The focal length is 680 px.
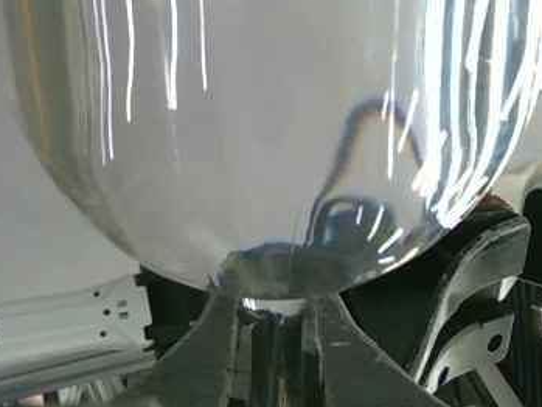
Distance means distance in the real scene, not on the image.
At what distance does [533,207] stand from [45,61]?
238mm

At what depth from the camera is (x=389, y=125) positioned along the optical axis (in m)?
0.09

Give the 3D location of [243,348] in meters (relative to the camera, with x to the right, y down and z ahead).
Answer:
(-0.004, 0.021, 0.096)

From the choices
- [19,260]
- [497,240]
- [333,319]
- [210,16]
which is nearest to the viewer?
[210,16]

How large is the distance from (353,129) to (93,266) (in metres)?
0.82

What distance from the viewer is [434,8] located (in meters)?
0.08

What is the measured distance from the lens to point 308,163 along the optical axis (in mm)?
89

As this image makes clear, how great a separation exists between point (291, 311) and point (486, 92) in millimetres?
45

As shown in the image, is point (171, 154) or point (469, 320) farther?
point (469, 320)

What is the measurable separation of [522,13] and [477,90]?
0.036 feet

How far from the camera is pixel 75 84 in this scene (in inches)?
3.36

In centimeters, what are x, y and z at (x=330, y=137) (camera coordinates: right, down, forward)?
(0.8, -0.9, 8.7)

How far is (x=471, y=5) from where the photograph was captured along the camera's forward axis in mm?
81

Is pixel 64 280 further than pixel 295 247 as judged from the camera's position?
Yes

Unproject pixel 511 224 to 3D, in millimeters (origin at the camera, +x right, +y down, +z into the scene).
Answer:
(87, 8, 241)

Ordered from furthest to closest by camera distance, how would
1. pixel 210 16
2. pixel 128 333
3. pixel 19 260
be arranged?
1. pixel 19 260
2. pixel 128 333
3. pixel 210 16

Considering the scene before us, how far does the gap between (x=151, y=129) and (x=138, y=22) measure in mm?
14

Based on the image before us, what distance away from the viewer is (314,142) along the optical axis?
0.09 m

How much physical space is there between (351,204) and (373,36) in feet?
0.08

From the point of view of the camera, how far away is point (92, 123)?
0.287 ft

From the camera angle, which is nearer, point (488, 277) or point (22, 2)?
point (22, 2)

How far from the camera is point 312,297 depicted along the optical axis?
3.95 inches

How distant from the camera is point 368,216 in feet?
0.31
